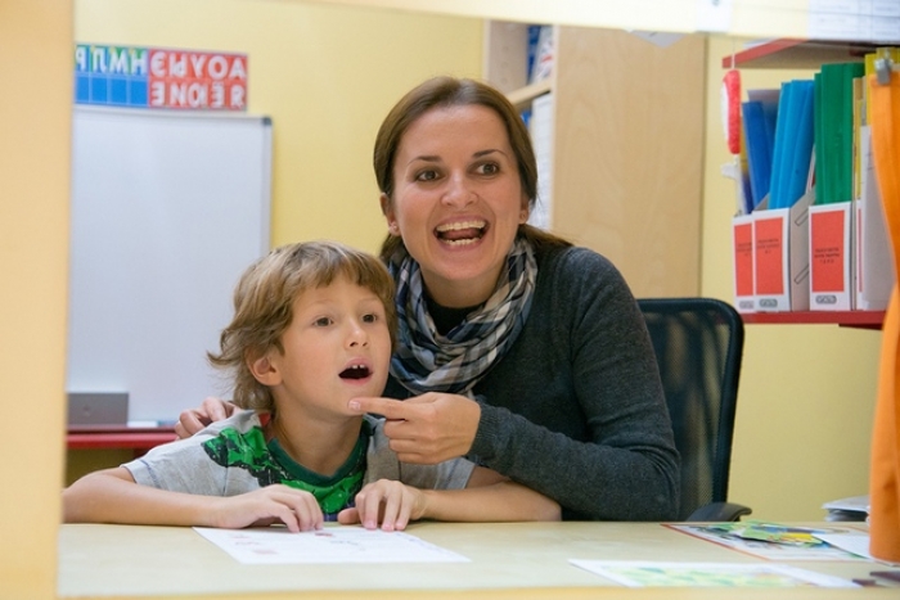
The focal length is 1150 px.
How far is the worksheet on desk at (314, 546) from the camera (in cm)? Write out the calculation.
Opposite edges: (194, 529), (469, 560)
True size ~ 25.5 cm
Size in the image = sqrt((469 - 194)**2 + (560 - 529)**2) = 277 px
Depth = focal length * true size / size in the image = 1150 * 25.5 / 277 = 105.9 cm
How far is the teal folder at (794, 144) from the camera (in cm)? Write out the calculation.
Opposite edges: (801, 79), (786, 208)
True size ~ 22.4 cm
Size in the image = sqrt((801 - 786)**2 + (208 - 79)**2) = 130 px
Depth = focal length * true size / size in the image = 1150 * 22.4 / 130 = 198.2 cm
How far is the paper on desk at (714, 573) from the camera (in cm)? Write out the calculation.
Opposite edges: (589, 571), (847, 579)
True size ~ 21.7 cm
Size in the image = sqrt((847 - 589)**2 + (579 - 571)**2) = 258 px
Depth = focal length * true size / size in the image = 1150 * 21.7 / 258 = 96.7 cm
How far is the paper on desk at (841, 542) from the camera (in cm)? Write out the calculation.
Opposite edges: (814, 535), (870, 554)
True size ~ 6.3 cm
Size in the image = sqrt((870 - 814)**2 + (554 - 535)**2) = 59 px
Depth = focal length * true size / size in the image = 1150 * 6.3 / 59 = 122.8 cm
